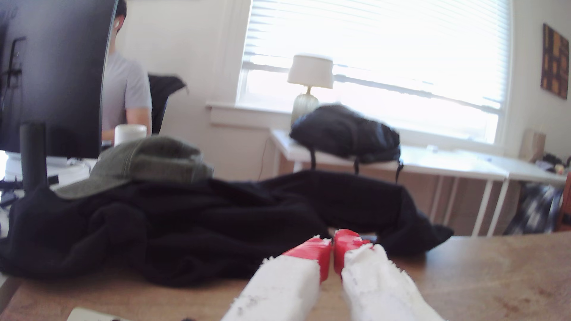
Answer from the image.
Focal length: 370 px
Query: At what distance from the camera does the cap seen at (x=145, y=163) appear? Give it in m.
Result: It's about 0.50 metres away.
Query: What is the distance between the black garment seen at (x=201, y=228) and the cap seen at (x=145, y=163), measured point to point? Give it in m.
Result: Just about 0.13 metres.
Query: If I drew a straight line from the table seen at (x=482, y=277) to the spot at (x=408, y=36), how long would it be? Give it in m.
Result: approx 1.90 metres
